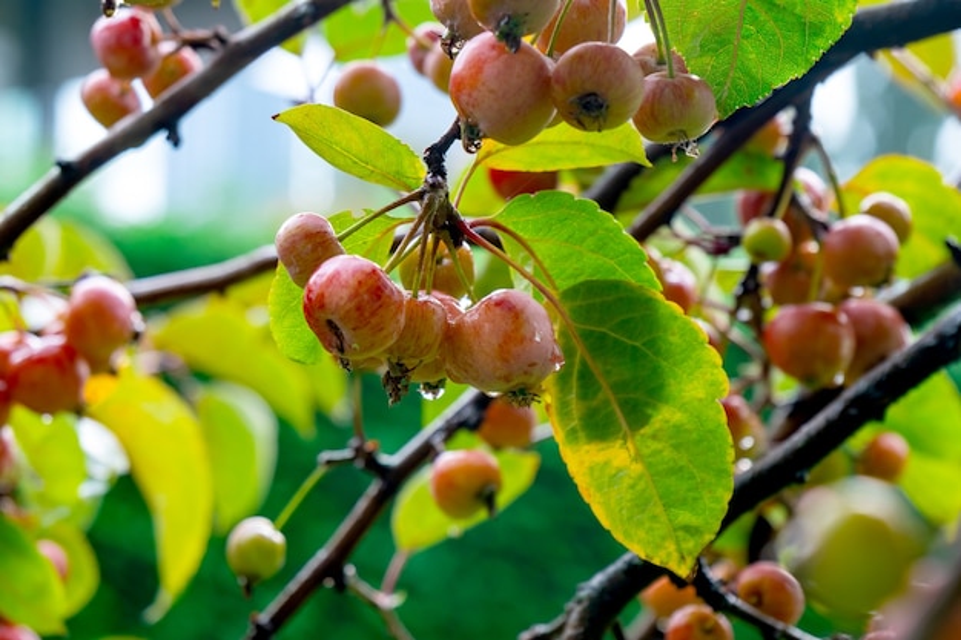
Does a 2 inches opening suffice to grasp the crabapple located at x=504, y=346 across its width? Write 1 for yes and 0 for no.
1

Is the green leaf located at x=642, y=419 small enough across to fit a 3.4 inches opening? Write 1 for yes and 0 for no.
1

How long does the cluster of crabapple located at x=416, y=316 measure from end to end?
2.2 inches

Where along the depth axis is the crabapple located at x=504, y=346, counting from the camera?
12.4 inches

